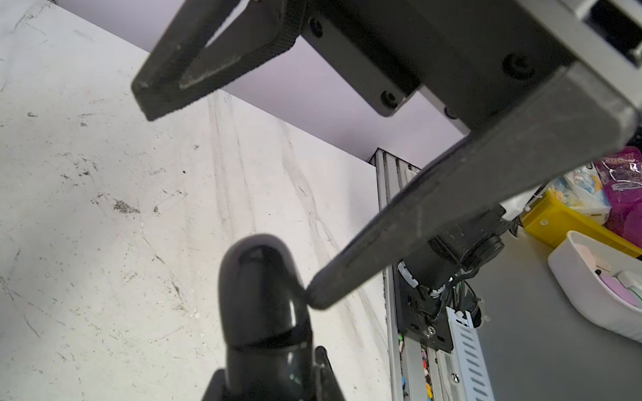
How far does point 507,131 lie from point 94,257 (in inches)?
13.76

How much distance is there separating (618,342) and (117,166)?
0.805 metres

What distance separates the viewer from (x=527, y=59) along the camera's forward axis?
0.099 m

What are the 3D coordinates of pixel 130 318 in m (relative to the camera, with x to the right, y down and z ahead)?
(-0.167, 0.095, 0.298)

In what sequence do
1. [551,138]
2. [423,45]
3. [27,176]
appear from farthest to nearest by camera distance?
[27,176]
[423,45]
[551,138]

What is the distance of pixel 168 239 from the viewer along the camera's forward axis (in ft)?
1.219

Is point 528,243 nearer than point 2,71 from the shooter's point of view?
No

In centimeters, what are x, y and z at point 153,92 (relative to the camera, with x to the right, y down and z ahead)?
(-4.8, -2.8, 9.6)

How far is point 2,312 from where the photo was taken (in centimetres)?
25.1

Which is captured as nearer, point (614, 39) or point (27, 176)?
point (614, 39)

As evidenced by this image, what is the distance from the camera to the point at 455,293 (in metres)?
0.546

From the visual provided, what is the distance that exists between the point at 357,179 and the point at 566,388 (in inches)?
15.07

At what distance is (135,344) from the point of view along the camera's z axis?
0.287 m

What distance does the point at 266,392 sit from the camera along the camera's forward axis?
7.7 cm

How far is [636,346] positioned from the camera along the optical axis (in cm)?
68.4

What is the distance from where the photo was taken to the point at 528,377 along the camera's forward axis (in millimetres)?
502

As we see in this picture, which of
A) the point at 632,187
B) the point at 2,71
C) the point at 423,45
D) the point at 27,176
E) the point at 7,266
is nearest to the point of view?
the point at 423,45

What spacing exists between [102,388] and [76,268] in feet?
0.344

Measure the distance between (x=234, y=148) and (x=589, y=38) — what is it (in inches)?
19.42

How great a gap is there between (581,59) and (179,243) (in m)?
0.364

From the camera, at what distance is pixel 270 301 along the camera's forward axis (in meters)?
0.085

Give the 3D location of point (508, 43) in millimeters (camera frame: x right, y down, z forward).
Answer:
(46, -37, 97)
